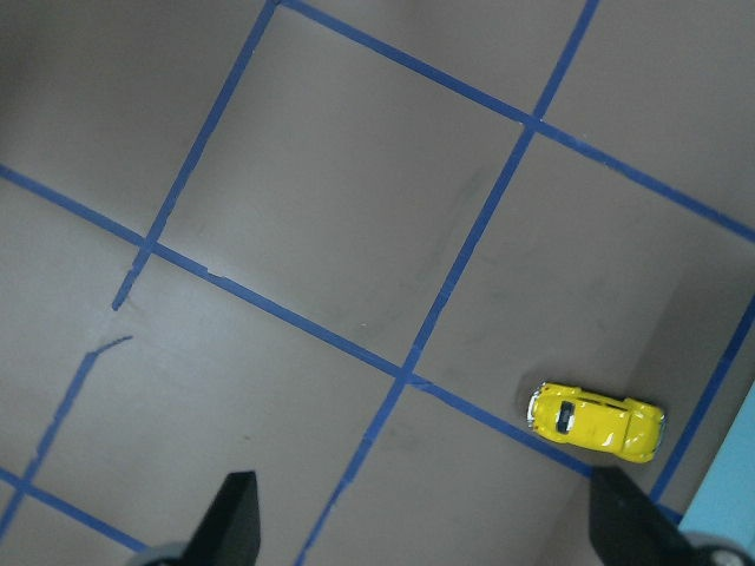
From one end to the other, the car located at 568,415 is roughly 11 cm.
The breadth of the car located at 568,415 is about 4 cm.
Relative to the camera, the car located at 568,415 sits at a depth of 44 cm.
